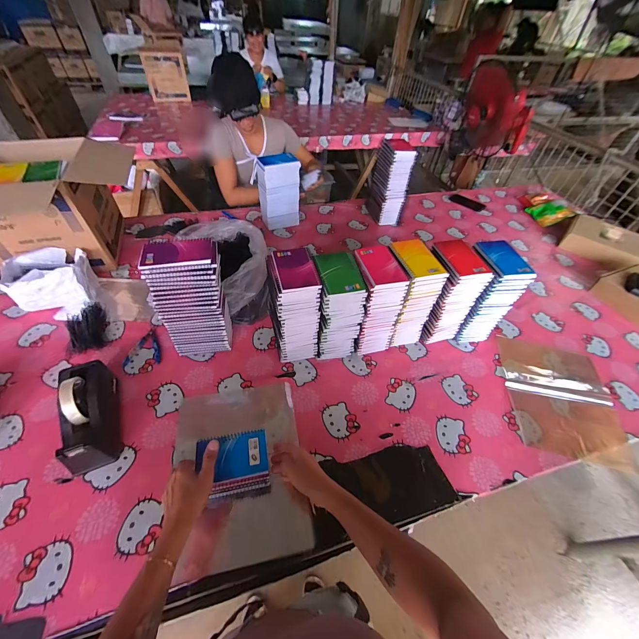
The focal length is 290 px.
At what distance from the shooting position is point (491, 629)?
1.084ft

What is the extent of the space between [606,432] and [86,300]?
4.679 feet

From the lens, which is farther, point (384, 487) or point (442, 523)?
point (442, 523)

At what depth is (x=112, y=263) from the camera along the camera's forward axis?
37.33 inches

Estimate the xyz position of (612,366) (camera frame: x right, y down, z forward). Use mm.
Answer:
(862, 139, 850)

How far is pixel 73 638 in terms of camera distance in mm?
436

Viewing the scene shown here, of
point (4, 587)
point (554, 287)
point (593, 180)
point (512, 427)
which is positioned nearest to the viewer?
point (4, 587)

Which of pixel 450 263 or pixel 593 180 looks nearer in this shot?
pixel 450 263

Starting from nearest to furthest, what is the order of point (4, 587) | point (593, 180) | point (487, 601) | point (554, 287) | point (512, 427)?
point (4, 587) < point (512, 427) < point (554, 287) < point (487, 601) < point (593, 180)

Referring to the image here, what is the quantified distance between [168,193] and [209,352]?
210.7cm

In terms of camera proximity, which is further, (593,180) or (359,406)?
(593,180)

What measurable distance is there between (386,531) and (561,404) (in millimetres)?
603

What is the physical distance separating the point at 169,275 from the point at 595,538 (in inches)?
88.28

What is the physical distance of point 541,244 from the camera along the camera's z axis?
4.127ft

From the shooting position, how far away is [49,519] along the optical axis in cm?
51.8

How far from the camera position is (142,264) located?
0.55m

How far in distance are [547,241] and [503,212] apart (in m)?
0.26

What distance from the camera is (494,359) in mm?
813

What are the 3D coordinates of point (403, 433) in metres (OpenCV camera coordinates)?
(0.191, 0.260, 0.656)

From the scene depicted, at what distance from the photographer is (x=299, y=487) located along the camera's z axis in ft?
1.65

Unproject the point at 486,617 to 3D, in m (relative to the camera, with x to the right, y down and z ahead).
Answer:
(0.200, 0.357, 0.345)

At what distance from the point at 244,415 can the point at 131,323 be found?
1.474 ft

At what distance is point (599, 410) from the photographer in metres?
0.74
